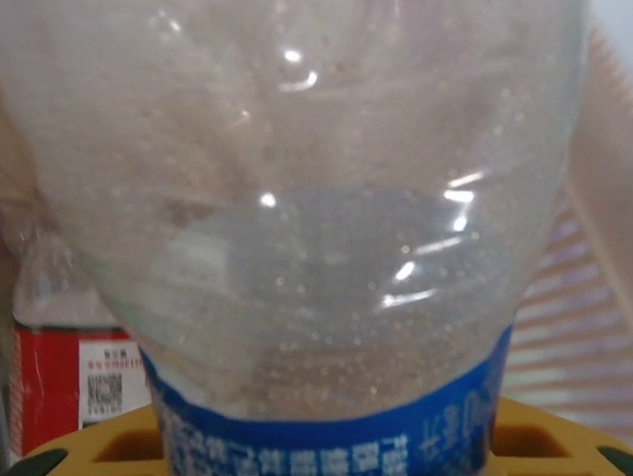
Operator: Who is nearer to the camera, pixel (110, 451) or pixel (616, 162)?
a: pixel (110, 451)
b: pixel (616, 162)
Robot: a: pixel (110, 451)
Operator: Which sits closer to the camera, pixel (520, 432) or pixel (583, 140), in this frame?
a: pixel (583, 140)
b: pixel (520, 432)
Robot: b: pixel (520, 432)
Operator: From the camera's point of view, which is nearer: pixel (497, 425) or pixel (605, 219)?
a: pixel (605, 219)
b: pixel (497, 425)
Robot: b: pixel (497, 425)
